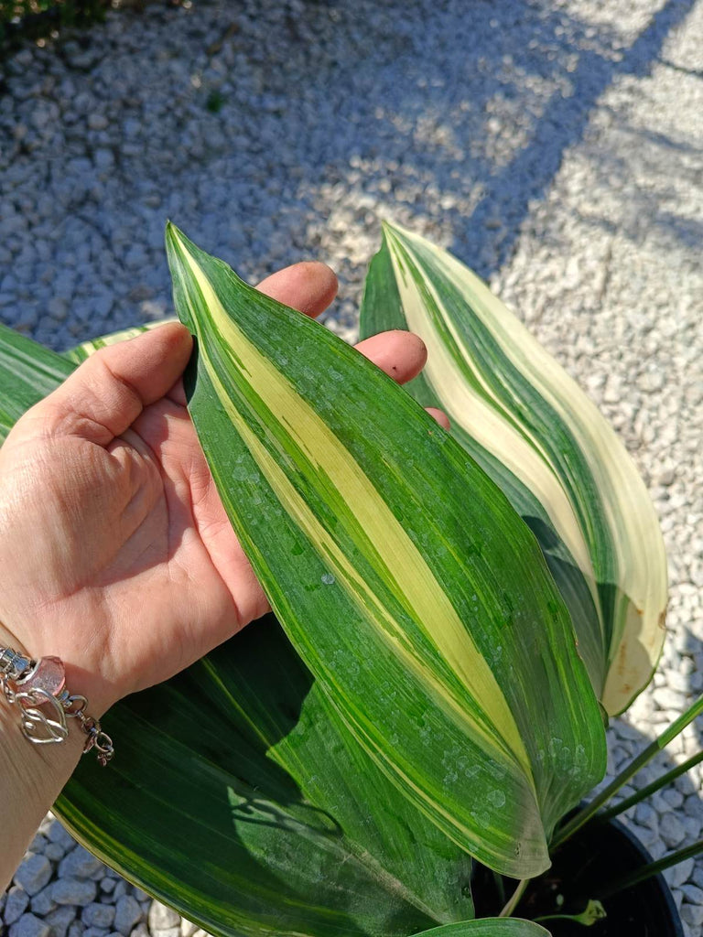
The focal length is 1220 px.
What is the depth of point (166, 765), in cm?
33.3
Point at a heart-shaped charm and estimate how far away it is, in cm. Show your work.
Position in the image: (41, 719)
Endpoints: (27, 693), (55, 741)
Span in pixels = sqrt((55 - 27)^2 + (741 - 693)^2) = 56 px
Physical span ≈ 1.5 cm
Depth = focal length * physical span / span in pixels = 1220 * 1.5 / 56 = 32.7 cm
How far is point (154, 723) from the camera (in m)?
0.341
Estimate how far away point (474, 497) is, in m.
0.307
